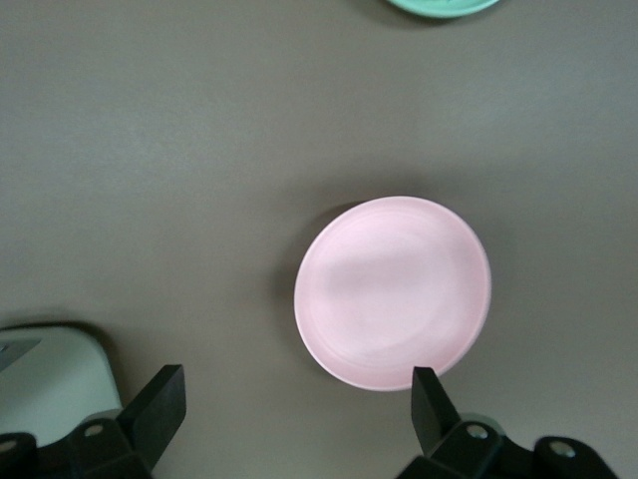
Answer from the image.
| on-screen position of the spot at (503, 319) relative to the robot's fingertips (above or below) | above |
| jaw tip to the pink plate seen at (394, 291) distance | 254 millimeters |
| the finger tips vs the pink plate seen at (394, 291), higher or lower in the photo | lower |
